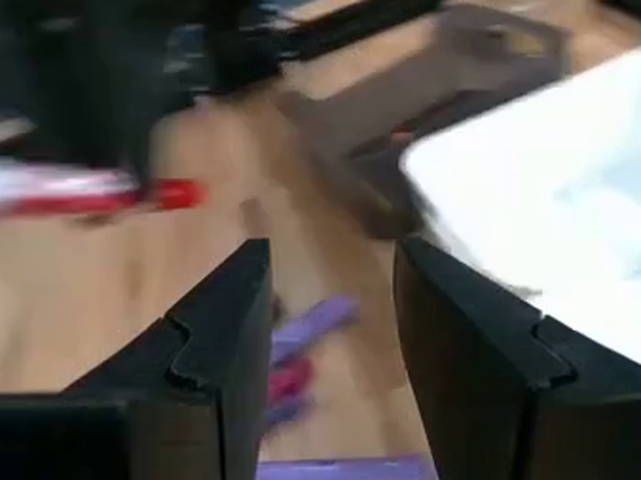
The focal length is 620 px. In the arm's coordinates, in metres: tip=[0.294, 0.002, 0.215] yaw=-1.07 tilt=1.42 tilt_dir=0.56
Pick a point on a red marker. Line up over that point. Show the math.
Red marker: pixel (71, 203)
Where the gripper would land: below the image
Offset right in the image ≈ -0.060 m
Offset up in the image ≈ 0.033 m
Image right, in the arm's axes = (cos(yaw), sin(yaw)) = (cos(-1.07), sin(-1.07)) = (0.480, -0.877)
Image up, in the arm's axes = (-sin(yaw), cos(yaw)) = (0.877, 0.480)
Move = offset right × image right + offset up × image up = -0.060 × (0.480, -0.877) + 0.033 × (0.877, 0.480) = (0.000, 0.068) m
Target = tip + move = (0.294, 0.002) + (0.000, 0.068) = (0.294, 0.070) m
Length of the move = √(0.000² + 0.068²) = 0.068 m
Lined up to begin with (within 0.02 m)? 0.068 ≥ 0.02, so no
